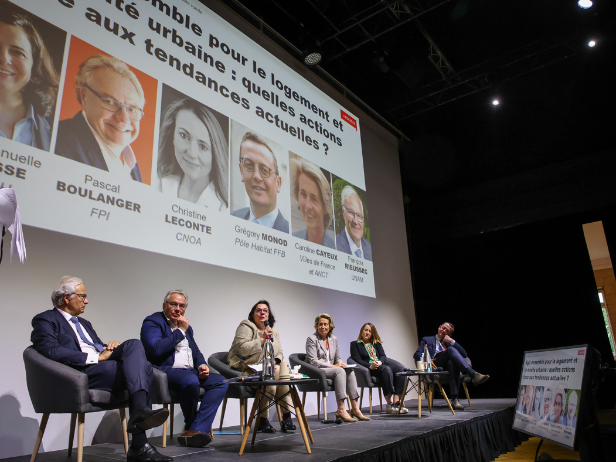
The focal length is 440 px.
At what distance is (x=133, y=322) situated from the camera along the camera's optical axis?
3016 mm

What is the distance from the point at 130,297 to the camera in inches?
119

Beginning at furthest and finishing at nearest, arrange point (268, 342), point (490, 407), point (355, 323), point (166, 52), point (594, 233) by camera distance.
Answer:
point (594, 233), point (355, 323), point (490, 407), point (166, 52), point (268, 342)

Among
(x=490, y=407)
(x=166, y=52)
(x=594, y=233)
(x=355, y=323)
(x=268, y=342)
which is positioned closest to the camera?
(x=268, y=342)

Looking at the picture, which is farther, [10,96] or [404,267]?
[404,267]

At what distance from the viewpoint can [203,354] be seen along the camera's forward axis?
11.2ft

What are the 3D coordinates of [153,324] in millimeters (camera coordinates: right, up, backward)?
(-917, -554, -2603)

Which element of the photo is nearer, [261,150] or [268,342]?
[268,342]

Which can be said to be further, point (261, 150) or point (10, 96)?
point (261, 150)

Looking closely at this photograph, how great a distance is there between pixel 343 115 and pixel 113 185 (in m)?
3.55

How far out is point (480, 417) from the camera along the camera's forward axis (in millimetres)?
3401

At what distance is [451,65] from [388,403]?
4.27 metres

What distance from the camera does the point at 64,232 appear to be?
267 centimetres

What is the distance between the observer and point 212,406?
256cm

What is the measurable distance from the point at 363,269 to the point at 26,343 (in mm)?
3523

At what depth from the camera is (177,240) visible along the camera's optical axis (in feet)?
10.7

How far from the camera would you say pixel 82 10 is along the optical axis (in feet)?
10.1

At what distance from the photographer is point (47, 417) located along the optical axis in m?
2.03

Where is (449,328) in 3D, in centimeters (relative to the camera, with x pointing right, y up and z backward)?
(150, -103, -471)

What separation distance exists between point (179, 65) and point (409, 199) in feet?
18.1

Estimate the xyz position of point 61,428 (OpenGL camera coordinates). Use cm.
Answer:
(-142, -114, -253)

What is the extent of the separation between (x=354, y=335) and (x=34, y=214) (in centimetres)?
352

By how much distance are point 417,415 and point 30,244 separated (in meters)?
3.15
